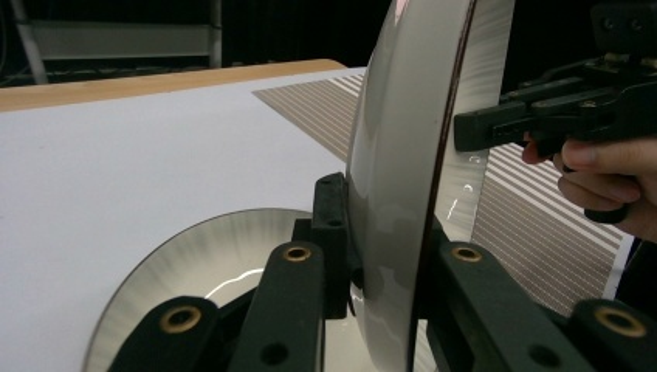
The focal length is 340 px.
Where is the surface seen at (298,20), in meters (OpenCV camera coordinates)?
(-0.126, -0.685, 1.387)

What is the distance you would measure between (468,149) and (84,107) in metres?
0.386

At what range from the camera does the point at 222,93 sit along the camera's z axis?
0.450 metres

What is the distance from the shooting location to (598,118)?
181mm

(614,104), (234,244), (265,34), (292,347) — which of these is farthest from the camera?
(265,34)

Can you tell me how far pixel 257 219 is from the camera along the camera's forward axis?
23.6cm

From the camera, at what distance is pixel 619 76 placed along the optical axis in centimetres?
19.2

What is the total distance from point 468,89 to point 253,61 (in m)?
1.781

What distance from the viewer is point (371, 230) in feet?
0.239

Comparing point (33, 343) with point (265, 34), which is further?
point (265, 34)

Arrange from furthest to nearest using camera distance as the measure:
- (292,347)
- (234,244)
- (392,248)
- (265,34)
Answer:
1. (265,34)
2. (234,244)
3. (392,248)
4. (292,347)

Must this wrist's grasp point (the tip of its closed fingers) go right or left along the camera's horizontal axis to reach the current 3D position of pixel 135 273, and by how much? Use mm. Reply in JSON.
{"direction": "left", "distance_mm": 113}

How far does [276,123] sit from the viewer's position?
418mm

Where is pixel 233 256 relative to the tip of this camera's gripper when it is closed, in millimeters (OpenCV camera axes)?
(-74, 39, 112)

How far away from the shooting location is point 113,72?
148.3cm

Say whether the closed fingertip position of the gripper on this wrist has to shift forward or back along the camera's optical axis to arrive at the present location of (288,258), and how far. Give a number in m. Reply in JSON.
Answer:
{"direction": "back", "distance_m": 0.041}

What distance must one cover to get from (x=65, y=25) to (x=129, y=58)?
0.791ft

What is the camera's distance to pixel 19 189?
257 millimetres

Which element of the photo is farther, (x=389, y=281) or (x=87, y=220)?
(x=87, y=220)

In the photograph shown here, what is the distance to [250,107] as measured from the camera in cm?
43.5

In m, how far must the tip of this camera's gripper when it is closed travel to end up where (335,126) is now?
0.338

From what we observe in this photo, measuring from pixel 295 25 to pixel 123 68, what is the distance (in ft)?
2.630

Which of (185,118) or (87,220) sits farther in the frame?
(185,118)

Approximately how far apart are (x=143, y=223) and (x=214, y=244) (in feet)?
0.255

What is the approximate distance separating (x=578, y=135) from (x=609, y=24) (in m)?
0.077

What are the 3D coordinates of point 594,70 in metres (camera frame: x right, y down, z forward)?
(0.164, -0.071, 0.206)

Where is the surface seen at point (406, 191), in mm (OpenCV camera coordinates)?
(16, 1, 67)
